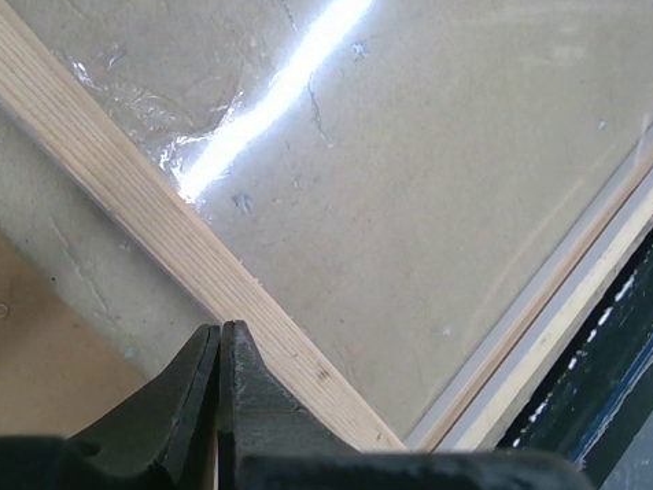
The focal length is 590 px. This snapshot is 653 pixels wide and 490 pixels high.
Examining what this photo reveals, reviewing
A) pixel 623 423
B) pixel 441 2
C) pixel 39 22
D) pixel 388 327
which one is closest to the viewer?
pixel 39 22

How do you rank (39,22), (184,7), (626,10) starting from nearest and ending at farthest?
(39,22) → (184,7) → (626,10)

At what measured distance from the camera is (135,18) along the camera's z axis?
16.5 cm

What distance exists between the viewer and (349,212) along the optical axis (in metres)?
0.233

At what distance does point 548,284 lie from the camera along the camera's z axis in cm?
31.9

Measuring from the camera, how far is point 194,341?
0.125 metres

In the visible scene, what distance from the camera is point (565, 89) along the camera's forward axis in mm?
295

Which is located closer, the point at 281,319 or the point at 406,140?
the point at 281,319

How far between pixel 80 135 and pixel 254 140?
0.062 m

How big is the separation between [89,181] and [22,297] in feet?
0.127

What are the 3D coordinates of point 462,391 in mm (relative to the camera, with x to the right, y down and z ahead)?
(66, 72, 300)

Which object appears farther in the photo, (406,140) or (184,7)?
(406,140)

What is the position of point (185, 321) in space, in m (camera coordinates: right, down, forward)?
(-0.049, 0.027, 0.201)

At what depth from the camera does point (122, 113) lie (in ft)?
0.560

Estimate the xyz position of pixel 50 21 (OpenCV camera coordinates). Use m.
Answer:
(-0.076, -0.061, 0.152)

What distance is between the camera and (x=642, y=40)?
12.71 inches

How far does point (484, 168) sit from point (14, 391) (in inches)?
8.31

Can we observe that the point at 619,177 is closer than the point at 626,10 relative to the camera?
No

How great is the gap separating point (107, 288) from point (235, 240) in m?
0.047

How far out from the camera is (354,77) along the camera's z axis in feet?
0.716

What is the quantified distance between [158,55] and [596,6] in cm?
22.1

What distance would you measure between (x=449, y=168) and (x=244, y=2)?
11.7 cm

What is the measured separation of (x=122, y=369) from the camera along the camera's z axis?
0.614ft
